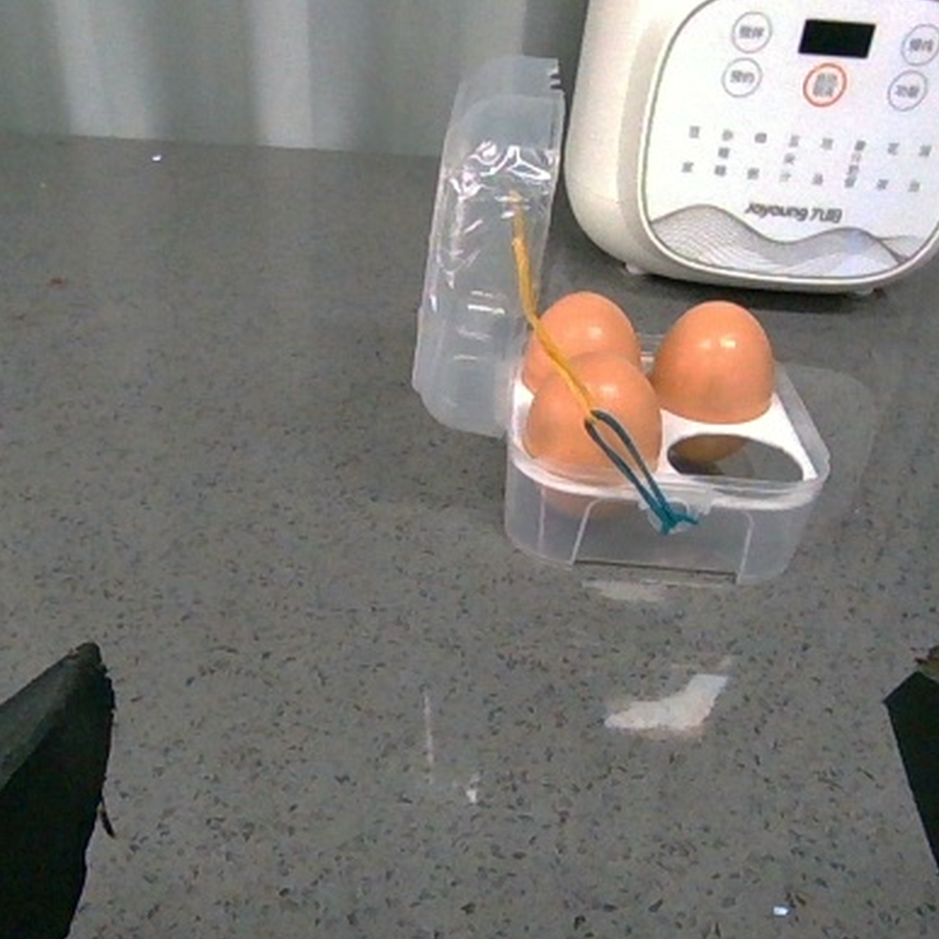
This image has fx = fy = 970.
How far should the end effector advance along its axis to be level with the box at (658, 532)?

About 17.6 cm

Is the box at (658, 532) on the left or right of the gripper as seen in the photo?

Right

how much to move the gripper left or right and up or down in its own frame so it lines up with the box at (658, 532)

Right by 6.8 cm and down by 9.6 cm

